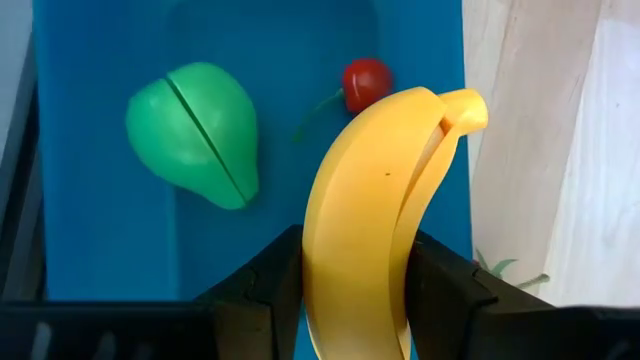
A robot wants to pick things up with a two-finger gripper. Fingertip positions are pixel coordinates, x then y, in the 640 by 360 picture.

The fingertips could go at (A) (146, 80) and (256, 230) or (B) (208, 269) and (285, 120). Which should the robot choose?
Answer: A

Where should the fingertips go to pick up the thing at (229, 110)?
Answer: [[181, 216], [257, 65]]

